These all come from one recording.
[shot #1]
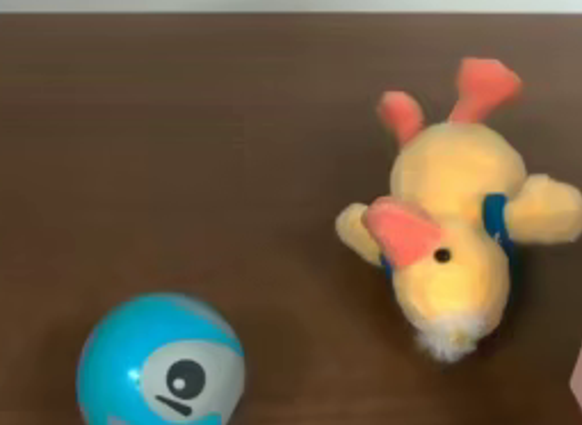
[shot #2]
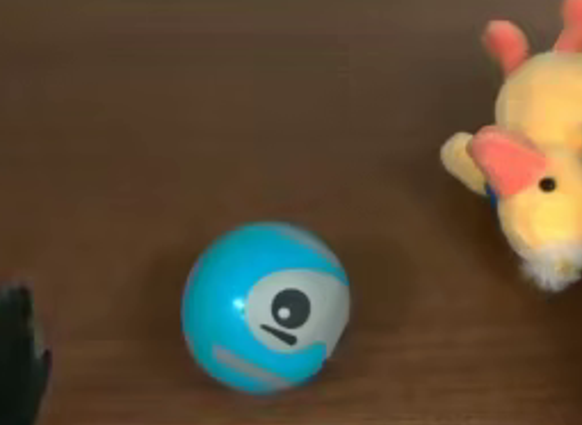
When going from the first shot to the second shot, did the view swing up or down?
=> down
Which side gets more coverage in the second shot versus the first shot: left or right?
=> left
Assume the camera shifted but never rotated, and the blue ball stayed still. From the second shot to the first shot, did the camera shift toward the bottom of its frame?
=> no
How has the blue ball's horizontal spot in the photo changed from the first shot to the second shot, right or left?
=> right
